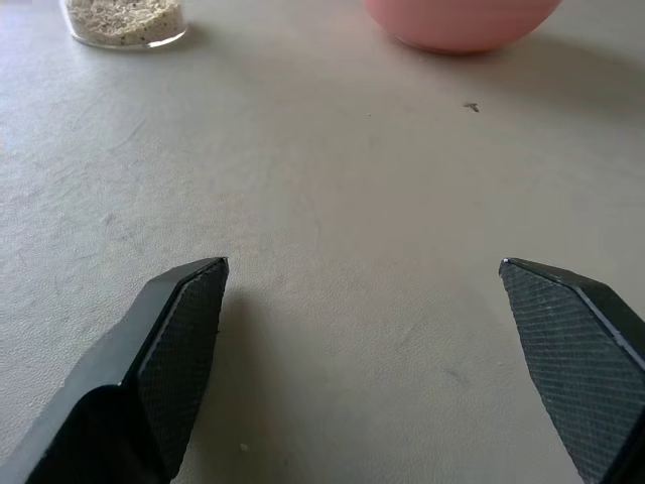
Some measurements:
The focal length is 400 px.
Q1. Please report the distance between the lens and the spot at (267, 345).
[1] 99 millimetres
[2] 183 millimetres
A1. 1

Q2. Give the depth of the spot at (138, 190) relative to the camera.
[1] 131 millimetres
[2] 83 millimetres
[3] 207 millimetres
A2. 1

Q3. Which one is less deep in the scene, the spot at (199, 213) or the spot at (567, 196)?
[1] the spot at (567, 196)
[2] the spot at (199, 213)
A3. 2

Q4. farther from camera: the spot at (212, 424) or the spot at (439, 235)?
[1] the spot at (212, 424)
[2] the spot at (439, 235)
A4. 2

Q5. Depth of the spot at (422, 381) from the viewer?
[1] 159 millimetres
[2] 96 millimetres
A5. 2

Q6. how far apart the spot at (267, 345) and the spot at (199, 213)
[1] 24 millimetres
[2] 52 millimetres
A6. 2

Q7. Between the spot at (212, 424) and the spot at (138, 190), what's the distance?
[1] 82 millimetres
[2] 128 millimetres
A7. 1

